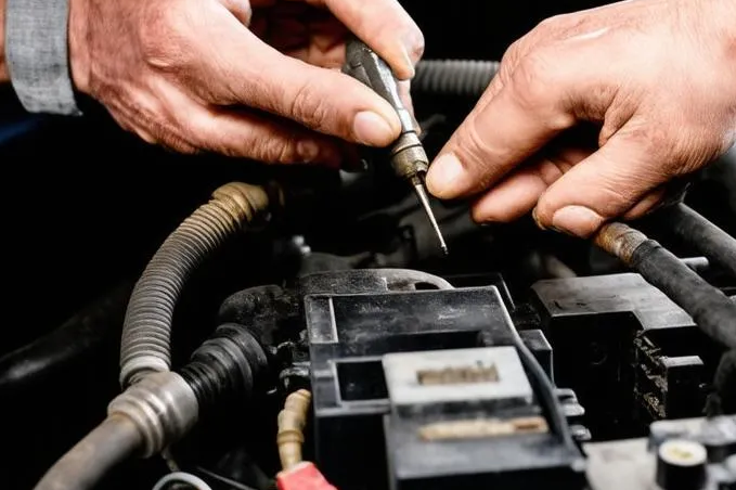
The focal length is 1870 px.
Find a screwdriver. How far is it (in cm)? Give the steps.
Pixel: (408, 141)
Edges: (354, 37), (446, 255)
Apparent size = √((446 - 354)² + (255 - 37)²) = 237 px
True size ≈ 14.8 cm
Depth = focal length · true size / apparent size = 1870 · 14.8 / 237 = 116.8 cm
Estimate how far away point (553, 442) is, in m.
0.898
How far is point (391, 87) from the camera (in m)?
1.176
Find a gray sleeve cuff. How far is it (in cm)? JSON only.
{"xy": [41, 12], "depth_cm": 122.9}
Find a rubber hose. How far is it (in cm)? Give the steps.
Pixel: (177, 272)
Edges: (119, 381), (242, 183)
Apparent size = √((242 - 119)² + (381 - 183)²) = 233 px
True size ≈ 13.8 cm
Depth = focal length · true size / apparent size = 1870 · 13.8 / 233 = 110.8 cm
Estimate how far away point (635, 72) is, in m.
1.133
